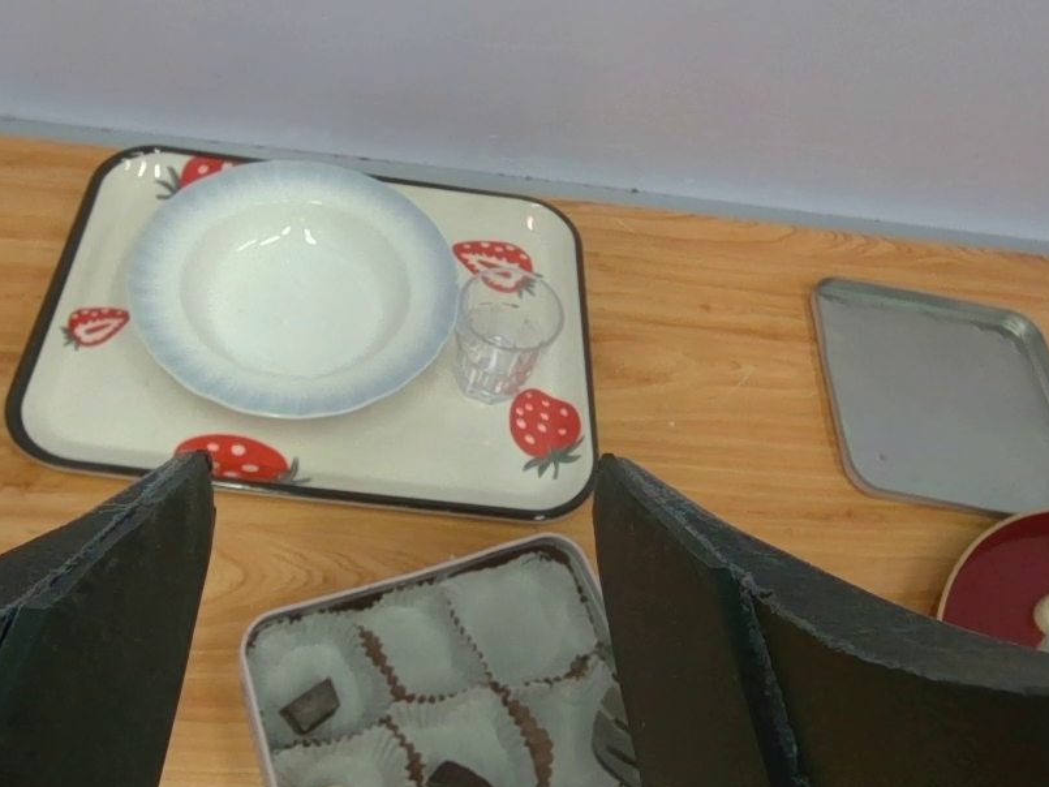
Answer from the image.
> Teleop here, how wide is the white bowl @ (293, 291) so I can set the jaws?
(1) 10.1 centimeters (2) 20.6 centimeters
(2) 20.6 centimeters
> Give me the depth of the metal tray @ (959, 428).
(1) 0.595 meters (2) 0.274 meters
(1) 0.595 meters
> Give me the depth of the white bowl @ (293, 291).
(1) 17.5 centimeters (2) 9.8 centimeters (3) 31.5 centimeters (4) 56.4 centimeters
(4) 56.4 centimeters
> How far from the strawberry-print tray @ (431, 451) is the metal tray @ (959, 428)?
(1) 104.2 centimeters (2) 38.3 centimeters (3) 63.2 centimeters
(2) 38.3 centimeters
